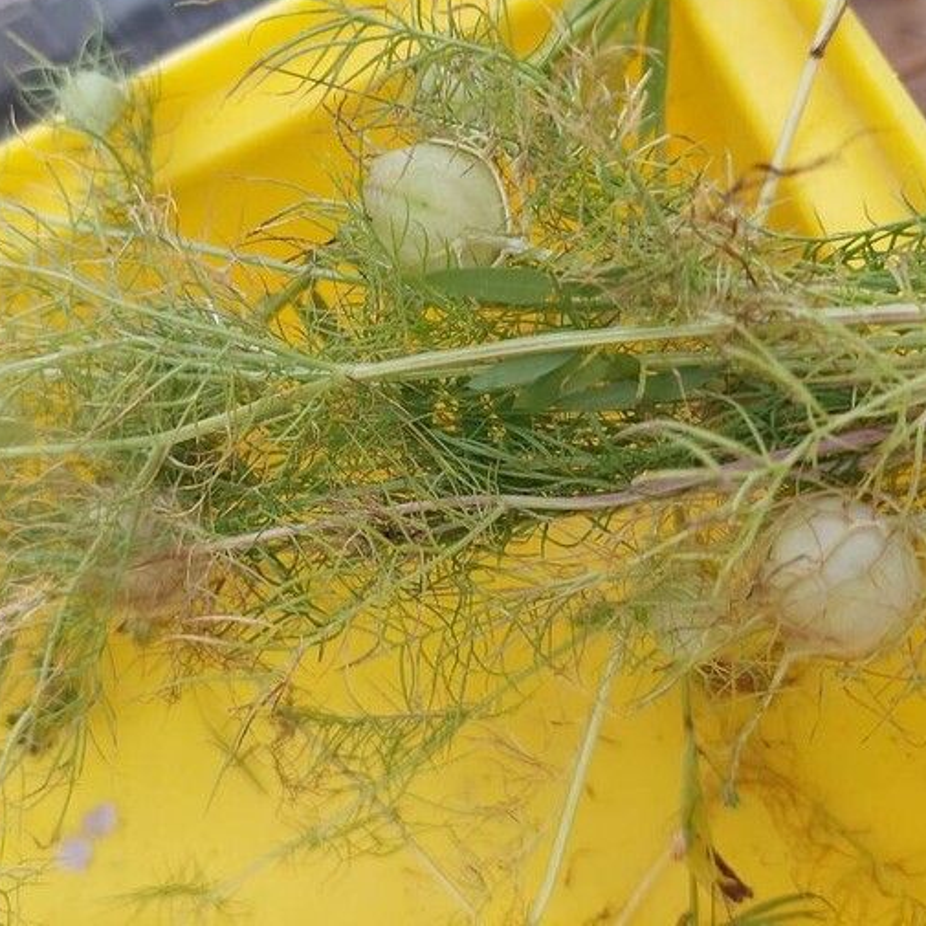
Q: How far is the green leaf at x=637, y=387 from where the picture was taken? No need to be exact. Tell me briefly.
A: 30 centimeters.
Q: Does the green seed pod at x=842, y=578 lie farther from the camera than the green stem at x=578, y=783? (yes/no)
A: No
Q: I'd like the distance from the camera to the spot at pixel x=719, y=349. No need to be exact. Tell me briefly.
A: I'd estimate 29 centimeters.
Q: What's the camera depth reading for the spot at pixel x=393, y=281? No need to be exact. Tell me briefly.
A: Close to 31 centimeters.
